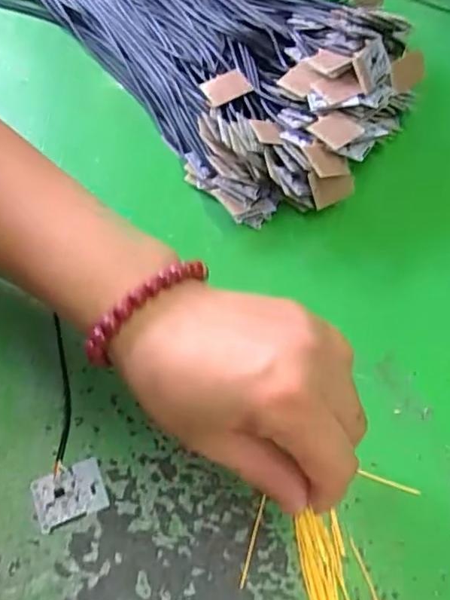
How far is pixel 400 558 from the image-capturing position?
27.8 centimetres

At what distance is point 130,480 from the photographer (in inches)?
11.29

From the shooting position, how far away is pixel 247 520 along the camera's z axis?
0.280 metres

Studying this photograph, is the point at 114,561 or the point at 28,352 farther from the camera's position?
the point at 28,352

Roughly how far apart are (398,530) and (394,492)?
0.017 meters

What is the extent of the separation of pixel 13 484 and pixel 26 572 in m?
0.039

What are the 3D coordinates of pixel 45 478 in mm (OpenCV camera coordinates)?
(-87, 86, 281)

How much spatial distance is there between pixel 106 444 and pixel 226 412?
0.105 meters

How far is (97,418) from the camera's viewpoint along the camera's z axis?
0.300m

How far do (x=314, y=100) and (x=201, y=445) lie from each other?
24.6cm

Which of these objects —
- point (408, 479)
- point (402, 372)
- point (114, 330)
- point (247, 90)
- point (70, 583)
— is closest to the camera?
point (114, 330)

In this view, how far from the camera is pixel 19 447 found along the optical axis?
28.9 cm

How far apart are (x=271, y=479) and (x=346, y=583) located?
0.249 feet

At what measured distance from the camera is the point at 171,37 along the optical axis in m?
0.444

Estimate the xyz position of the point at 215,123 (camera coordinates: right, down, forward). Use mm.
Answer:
(-6, -120, 370)

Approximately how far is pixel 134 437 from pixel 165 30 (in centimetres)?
33.6

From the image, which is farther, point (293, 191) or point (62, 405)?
point (293, 191)

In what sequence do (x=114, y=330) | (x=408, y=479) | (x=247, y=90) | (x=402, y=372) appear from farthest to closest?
(x=247, y=90) → (x=402, y=372) → (x=408, y=479) → (x=114, y=330)

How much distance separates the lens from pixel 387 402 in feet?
1.038

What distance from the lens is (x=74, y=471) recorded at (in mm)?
284

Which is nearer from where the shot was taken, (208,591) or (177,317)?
(177,317)

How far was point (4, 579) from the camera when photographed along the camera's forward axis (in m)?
0.261

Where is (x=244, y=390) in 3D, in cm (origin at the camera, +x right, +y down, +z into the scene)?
(0.7, 3.3, 20.9)
